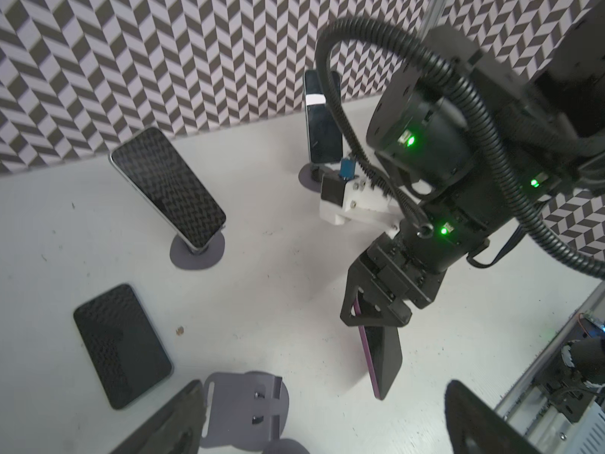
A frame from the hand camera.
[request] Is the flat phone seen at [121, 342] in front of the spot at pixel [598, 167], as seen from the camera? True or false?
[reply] False
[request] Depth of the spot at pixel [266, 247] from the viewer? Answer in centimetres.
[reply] 45.4 centimetres
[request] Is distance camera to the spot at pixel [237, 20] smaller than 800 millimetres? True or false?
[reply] True
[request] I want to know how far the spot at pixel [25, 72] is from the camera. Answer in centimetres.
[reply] 44.5 centimetres
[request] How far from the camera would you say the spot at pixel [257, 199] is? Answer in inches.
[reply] 20.2 inches
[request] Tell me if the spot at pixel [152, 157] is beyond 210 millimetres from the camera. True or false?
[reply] True
